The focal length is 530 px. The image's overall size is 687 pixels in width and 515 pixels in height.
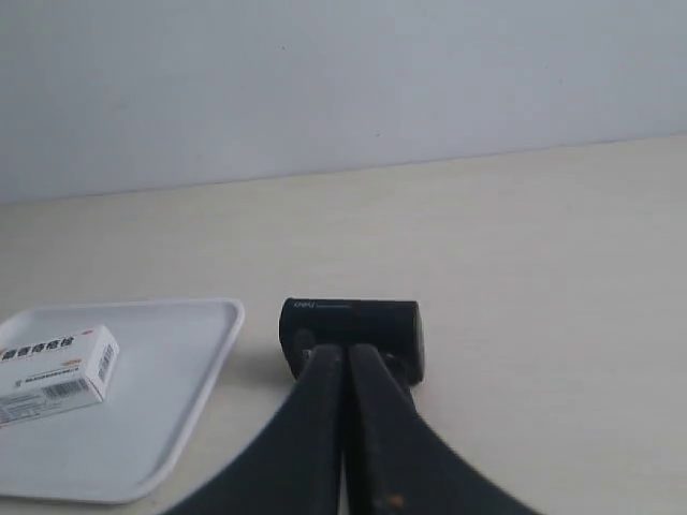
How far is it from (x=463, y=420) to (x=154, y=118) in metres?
0.559

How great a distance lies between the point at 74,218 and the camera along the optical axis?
2.415ft

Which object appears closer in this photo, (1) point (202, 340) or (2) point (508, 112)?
(1) point (202, 340)

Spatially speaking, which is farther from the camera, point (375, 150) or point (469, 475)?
point (375, 150)

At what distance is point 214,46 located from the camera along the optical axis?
2.071 ft

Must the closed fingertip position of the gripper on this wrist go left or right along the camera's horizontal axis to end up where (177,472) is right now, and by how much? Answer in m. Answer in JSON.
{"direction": "left", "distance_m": 0.111}

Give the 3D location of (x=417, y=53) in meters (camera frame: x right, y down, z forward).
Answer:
(0.084, -0.205, 0.595)

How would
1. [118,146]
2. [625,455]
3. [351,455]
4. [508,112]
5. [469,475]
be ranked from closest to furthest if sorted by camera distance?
[469,475] < [351,455] < [625,455] < [508,112] < [118,146]

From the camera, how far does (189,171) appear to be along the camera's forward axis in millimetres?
747

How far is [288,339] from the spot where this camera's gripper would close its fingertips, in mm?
256

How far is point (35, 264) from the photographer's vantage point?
64.5cm

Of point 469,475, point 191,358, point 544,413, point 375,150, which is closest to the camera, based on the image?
point 469,475

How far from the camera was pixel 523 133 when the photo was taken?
0.631 m

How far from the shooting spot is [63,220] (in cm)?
73.6

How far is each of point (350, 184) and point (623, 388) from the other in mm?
401

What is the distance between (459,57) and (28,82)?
556mm

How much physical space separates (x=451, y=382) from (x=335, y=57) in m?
0.402

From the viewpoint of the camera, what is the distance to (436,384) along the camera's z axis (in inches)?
14.64

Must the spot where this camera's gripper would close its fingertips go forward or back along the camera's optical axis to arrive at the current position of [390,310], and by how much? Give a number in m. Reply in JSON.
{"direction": "forward", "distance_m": 0.219}

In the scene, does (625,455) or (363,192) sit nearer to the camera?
(625,455)

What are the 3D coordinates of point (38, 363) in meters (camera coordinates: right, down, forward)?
(-0.243, 0.102, 0.427)

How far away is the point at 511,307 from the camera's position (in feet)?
1.387

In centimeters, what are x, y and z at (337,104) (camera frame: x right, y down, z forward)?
(-0.6, -16.1, 64.8)

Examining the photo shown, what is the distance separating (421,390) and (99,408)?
25.1 centimetres

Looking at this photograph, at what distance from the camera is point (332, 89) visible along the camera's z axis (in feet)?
2.092

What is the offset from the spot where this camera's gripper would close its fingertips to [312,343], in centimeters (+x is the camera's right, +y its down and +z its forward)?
(-2.2, 4.0, 24.4)

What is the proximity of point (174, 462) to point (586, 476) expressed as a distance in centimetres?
25.7
